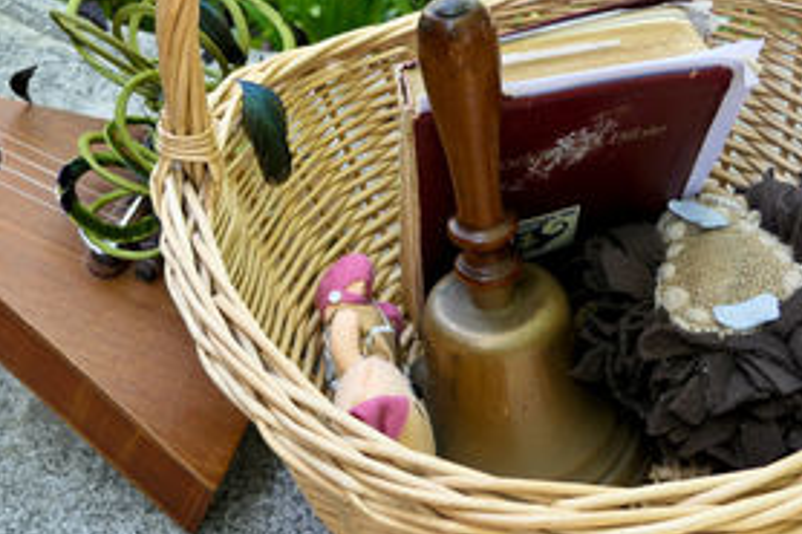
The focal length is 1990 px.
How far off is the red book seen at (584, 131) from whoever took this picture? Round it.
92cm
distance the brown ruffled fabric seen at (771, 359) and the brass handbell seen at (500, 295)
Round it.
12cm
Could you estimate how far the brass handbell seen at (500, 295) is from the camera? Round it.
90cm
